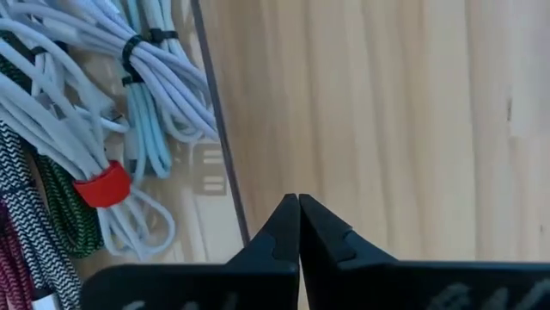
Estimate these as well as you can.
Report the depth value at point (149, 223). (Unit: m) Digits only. 0.175
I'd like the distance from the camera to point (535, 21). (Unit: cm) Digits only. 16.3
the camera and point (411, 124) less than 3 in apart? No
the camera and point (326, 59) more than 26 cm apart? No
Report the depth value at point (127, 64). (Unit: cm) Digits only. 14.2
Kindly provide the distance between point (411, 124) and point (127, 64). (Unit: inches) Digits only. 6.5
